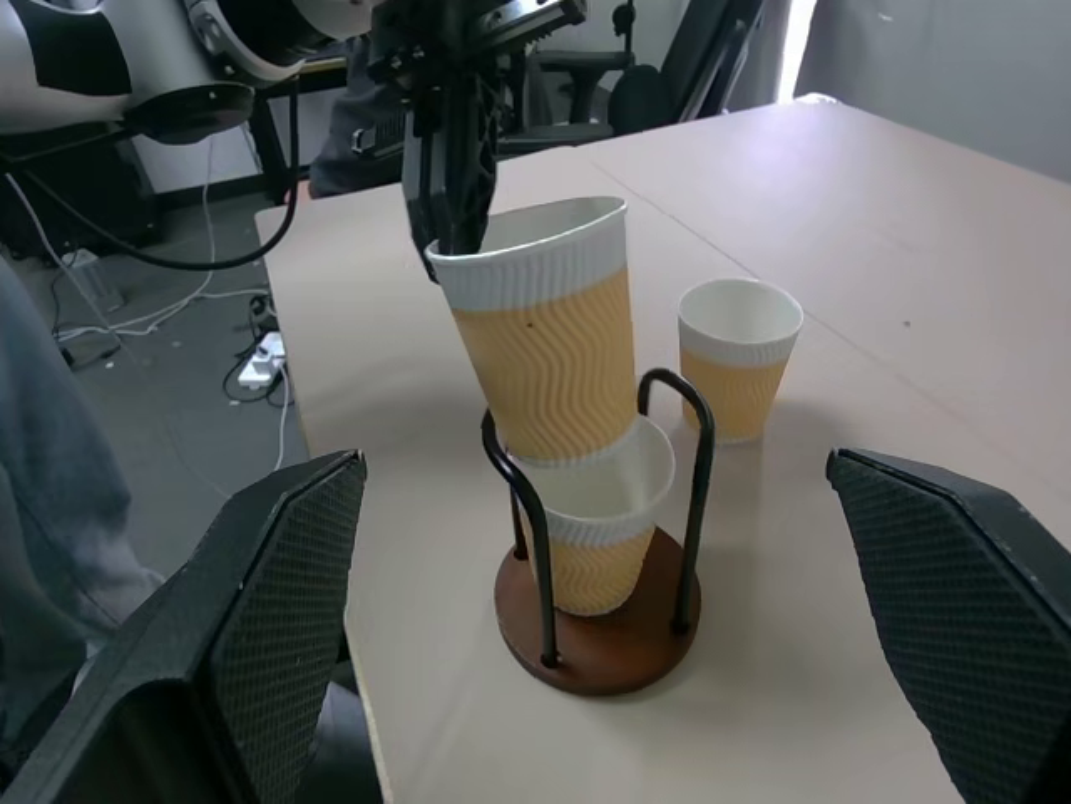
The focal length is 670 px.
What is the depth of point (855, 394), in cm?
43.8
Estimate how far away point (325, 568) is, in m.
0.085
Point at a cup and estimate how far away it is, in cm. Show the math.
Pixel: (738, 325)
Opposite edges: (680, 340), (781, 377)
Size in pixels = √((781 - 680)² + (377 - 340)²) = 108 px
True size ≈ 6.1 cm
Depth = focal length · true size / size in pixels = 670 · 6.1 / 108 = 37.8 cm
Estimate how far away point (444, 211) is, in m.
0.241
